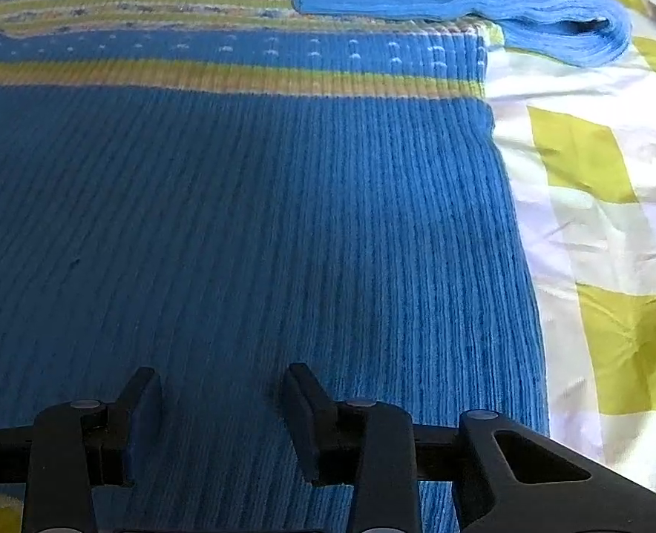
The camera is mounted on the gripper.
From this vantage point, how far off is the point at [588, 384]? (Unit: cm) Roughly is fine. Number only.
Answer: 18
From this vantage point, how far off is the point at [283, 93]? (Unit: cm) Roughly is fine. Number only.
Answer: 25
From this vantage point, how far off is the point at [15, 93]? (Unit: cm) Roughly is fine. Number only.
Answer: 25
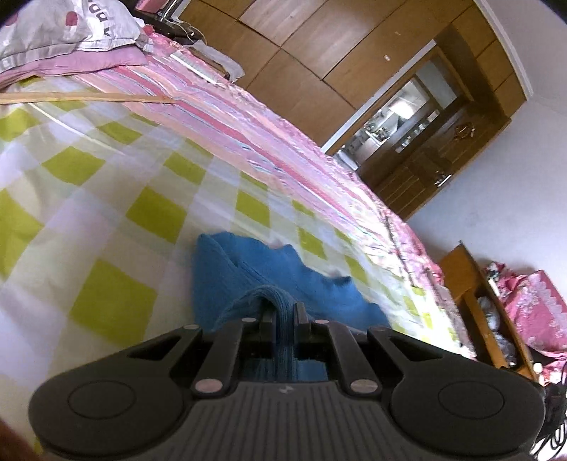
From this vantage point, how far off is the point at [248, 200]? (Unit: cm) Roughly is fine. Number only.
Answer: 38
From this vantage point, how far off is the point at [195, 149]? (Unit: cm) Roughly is fine. Number only.
Answer: 39
From this vantage point, how far off is the point at [281, 31]? (Unit: cm) Roughly is fine. Number only.
Answer: 151
